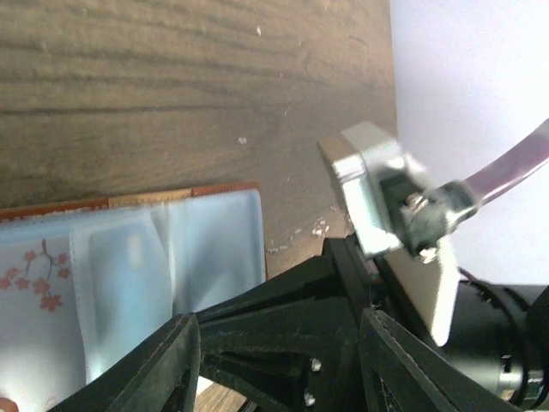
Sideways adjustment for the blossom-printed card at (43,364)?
My estimate is 7.2 centimetres to the left.
